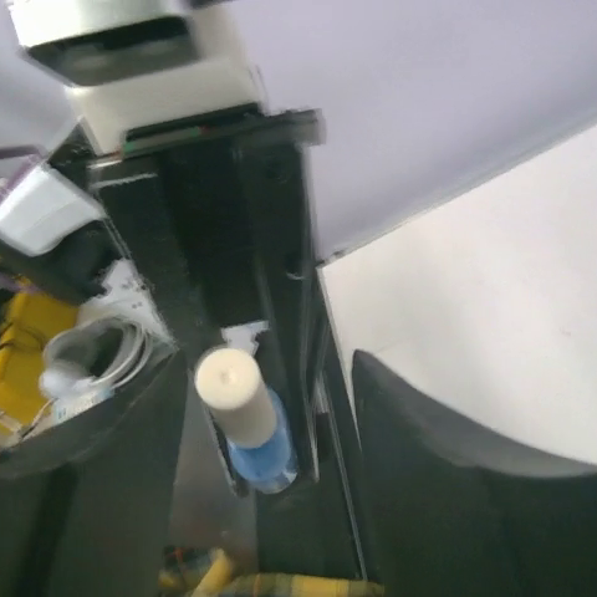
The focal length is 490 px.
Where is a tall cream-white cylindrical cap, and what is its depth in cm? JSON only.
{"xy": [229, 382], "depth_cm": 11.0}
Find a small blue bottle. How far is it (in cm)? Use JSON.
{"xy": [249, 411], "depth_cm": 11.8}
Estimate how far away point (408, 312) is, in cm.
69.0
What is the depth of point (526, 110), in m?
0.747
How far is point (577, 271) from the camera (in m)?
0.584
